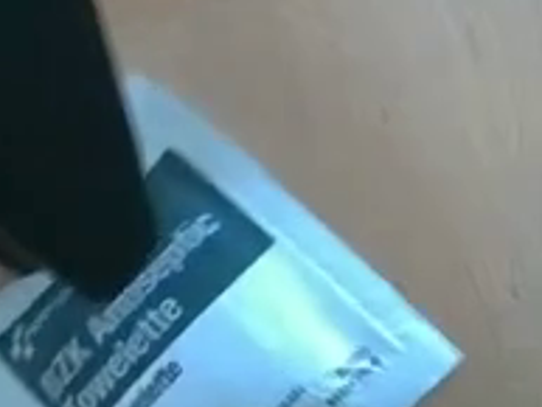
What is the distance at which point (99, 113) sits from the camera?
0.314 feet

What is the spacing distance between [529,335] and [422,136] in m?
0.03

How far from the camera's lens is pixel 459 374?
0.10m

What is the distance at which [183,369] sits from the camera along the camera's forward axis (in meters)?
0.11

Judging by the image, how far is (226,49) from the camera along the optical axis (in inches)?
4.79

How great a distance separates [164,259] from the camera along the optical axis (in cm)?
11.5

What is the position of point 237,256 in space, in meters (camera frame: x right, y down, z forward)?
(-0.004, 0.007, 0.113)

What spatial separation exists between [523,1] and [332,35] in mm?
23

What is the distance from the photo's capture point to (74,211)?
100mm

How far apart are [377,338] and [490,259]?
0.61 inches

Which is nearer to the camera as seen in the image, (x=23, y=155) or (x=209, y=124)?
(x=23, y=155)

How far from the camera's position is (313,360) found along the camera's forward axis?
0.11 metres

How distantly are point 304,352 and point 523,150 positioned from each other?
0.113ft

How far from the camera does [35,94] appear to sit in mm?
89

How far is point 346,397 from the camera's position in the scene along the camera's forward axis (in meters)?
0.10

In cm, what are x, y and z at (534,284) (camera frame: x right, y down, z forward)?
(3.0, 0.9, 10.4)

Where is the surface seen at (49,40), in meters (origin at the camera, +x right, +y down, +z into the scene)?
(-0.021, -0.015, 0.087)

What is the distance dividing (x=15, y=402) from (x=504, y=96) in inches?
2.80
